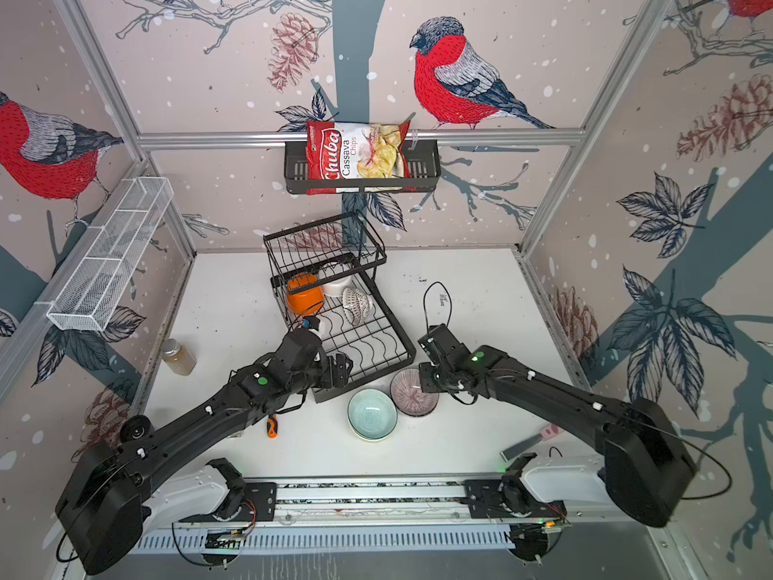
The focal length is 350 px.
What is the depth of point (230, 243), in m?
1.24
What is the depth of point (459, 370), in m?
0.63
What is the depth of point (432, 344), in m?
0.69
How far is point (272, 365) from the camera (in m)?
0.62
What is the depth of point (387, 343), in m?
0.98
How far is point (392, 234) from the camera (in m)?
1.23
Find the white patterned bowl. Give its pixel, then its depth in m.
(353, 304), 1.046 m
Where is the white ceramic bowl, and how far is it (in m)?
(337, 287), 1.047 m
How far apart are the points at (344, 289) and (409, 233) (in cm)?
36.5
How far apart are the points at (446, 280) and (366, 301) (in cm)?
33.4
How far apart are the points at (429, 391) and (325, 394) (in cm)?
26.2
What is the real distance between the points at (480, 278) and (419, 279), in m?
0.20
